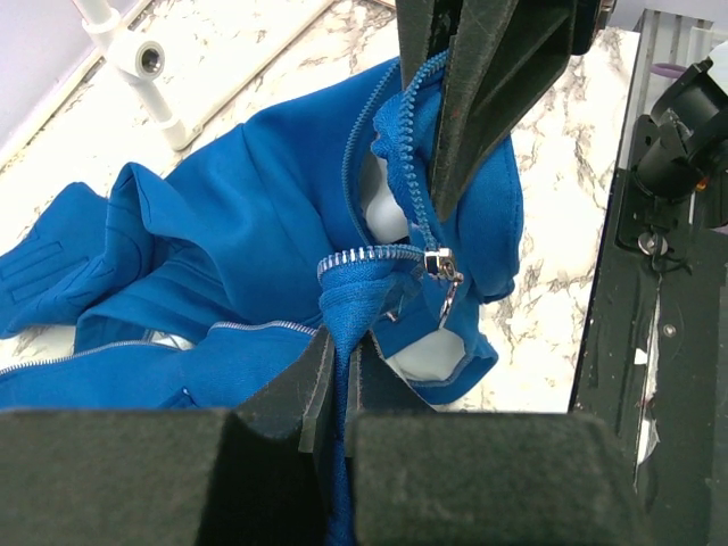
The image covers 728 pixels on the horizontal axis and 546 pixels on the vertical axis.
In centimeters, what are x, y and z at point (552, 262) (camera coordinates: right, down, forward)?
(20.1, -1.8, 48.4)

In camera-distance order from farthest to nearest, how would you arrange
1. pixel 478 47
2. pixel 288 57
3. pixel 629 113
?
pixel 288 57 → pixel 629 113 → pixel 478 47

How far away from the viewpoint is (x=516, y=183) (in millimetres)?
169

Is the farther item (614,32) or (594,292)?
(614,32)

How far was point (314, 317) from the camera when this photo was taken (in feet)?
1.23

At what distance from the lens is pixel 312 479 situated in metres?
0.07

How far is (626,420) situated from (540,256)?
181 millimetres

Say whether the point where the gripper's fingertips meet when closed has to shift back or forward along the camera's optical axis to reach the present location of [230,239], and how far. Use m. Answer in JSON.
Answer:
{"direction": "forward", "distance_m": 0.180}

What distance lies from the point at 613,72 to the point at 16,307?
0.77m

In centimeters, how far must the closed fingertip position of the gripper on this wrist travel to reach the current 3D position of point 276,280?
21.2

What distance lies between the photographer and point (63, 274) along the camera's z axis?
1.477 feet

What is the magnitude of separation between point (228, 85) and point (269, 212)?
0.32 meters

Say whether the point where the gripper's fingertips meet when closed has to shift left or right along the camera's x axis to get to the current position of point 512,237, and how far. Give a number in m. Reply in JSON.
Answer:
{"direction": "right", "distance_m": 0.064}

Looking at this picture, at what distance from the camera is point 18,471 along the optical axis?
32mm

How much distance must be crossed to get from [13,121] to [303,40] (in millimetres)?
404

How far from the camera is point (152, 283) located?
0.40 metres

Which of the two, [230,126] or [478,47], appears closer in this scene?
[478,47]

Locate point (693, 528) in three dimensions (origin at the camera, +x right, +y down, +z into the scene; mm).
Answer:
(276, 212, 374)

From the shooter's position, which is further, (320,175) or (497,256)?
(320,175)

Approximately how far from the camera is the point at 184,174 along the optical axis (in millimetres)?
372

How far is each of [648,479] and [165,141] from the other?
25.12 inches

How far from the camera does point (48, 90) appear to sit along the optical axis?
0.61 meters

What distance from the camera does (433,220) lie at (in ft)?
0.47

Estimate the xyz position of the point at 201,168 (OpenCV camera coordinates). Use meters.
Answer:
(-0.139, -0.092, 0.373)

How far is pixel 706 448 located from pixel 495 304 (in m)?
0.23

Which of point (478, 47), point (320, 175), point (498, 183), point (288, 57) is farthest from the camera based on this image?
point (288, 57)

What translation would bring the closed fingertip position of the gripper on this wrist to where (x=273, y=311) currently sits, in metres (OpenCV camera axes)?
(-0.069, 0.007, 0.209)
